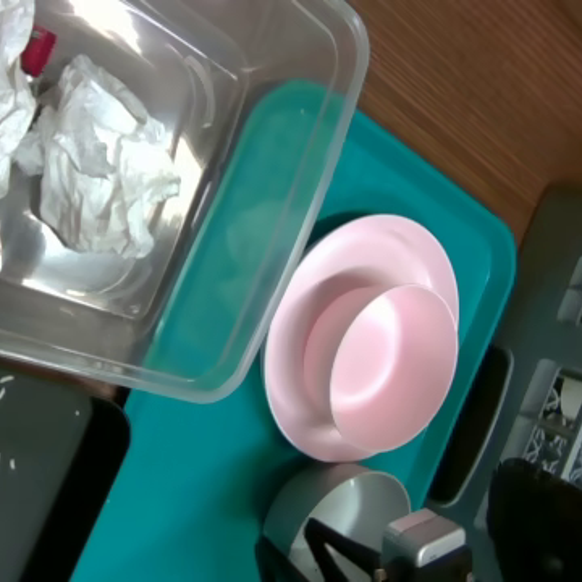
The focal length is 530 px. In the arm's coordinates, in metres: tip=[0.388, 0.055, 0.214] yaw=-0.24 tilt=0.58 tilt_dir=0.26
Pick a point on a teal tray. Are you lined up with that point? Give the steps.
Teal tray: at (212, 459)
Where the gripper would land: (37, 284)
Offset right in the picture ≈ 0.106 m
Offset up in the picture ≈ -0.131 m
Picture right, in the arm's axes = (cos(yaw), sin(yaw)) = (cos(-0.24), sin(-0.24)) = (0.971, -0.238)
Picture up, in the arm's axes = (-sin(yaw), cos(yaw)) = (0.238, 0.971)
Move = offset right × picture right + offset up × picture up = 0.106 × (0.971, -0.238) + (-0.131) × (0.238, 0.971) = (0.072, -0.152) m
Target = tip + move = (0.388, 0.055) + (0.072, -0.152) = (0.460, -0.097) m
Length of the move = √(0.072² + (-0.152)²) = 0.168 m
Lined up (within 0.02 m)? 0.168 ≥ 0.02, so no
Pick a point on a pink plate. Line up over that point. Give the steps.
Pink plate: at (380, 251)
Where the gripper would land: (37, 284)
Offset right in the picture ≈ 0.241 m
Offset up in the picture ≈ 0.008 m
Picture right, in the arm's axes = (cos(yaw), sin(yaw)) = (cos(-0.24), sin(-0.24)) = (0.971, -0.238)
Picture up, in the arm's axes = (-sin(yaw), cos(yaw)) = (0.238, 0.971)
Move = offset right × picture right + offset up × picture up = 0.241 × (0.971, -0.238) + 0.008 × (0.238, 0.971) = (0.236, -0.050) m
Target = tip + move = (0.388, 0.055) + (0.236, -0.050) = (0.624, 0.005) m
Length of the move = √(0.236² + (-0.050)²) = 0.241 m
Lined up to begin with (within 0.02 m)? 0.241 ≥ 0.02, so no
